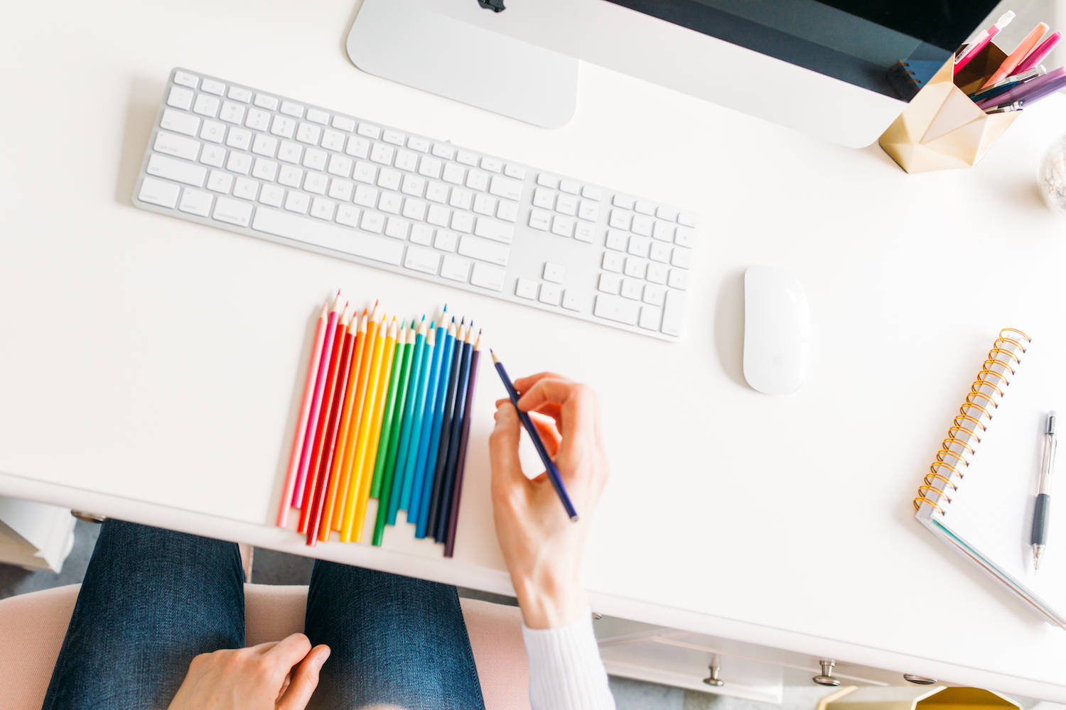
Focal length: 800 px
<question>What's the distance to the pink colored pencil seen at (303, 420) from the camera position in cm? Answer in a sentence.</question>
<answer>Its depth is about 59.1 cm.</answer>
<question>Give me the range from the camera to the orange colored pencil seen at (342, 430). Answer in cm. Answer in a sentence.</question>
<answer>It's roughly 59.5 cm from the lens.</answer>
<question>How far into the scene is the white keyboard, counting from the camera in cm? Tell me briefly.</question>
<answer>Close to 64.8 cm.</answer>
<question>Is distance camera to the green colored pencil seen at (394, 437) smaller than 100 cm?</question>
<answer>Yes.</answer>
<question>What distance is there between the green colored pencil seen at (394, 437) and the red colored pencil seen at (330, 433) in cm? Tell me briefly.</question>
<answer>Roughly 4.6 cm in a straight line.</answer>
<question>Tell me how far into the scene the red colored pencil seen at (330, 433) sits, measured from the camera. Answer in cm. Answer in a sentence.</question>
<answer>I'd say 59.3 cm.</answer>
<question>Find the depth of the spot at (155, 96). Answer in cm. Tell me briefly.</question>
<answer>Looks like 64.9 cm.</answer>
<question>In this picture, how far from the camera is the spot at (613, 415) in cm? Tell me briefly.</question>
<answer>Maybe 66.0 cm.</answer>
